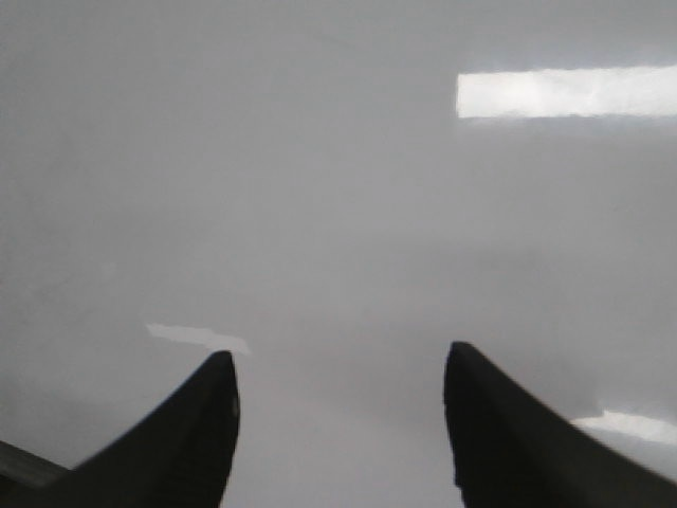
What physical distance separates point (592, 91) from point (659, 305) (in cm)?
11.4

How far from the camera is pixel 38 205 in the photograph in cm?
39.7

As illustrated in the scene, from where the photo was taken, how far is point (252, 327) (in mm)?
340

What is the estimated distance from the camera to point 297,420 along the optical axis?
1.063 feet

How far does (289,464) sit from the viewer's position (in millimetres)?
321

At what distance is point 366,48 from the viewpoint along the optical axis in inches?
12.18

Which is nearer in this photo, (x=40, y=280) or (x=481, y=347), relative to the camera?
(x=481, y=347)

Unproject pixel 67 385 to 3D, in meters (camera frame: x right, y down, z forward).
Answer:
(-0.206, 0.106, 0.390)

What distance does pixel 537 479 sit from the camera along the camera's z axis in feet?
0.229

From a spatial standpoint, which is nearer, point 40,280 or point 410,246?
point 410,246

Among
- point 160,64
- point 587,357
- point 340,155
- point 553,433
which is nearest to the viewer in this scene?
point 553,433

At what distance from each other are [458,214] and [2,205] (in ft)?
1.149

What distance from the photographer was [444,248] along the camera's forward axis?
11.58 inches

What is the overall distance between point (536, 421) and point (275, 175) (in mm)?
270

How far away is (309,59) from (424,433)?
233mm

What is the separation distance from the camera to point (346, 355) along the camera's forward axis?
320 mm

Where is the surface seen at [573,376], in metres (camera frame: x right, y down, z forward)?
(0.122, 0.070, 0.274)

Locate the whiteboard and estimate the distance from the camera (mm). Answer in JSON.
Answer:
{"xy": [316, 191], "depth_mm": 322}
